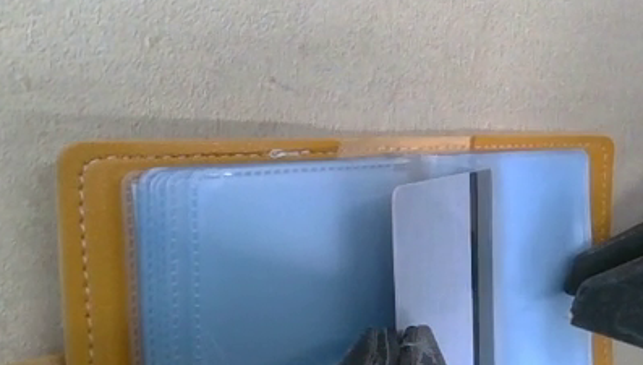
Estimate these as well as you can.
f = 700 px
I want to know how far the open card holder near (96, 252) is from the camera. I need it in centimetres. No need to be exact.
About 14 centimeters
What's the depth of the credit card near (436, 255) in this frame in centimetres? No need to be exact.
About 17 centimeters
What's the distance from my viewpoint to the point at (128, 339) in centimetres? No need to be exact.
About 14 centimeters
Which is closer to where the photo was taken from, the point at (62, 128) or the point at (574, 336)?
The point at (62, 128)
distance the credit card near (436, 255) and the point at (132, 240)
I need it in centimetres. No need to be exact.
About 7 centimeters
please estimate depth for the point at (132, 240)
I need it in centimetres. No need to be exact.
About 14 centimeters
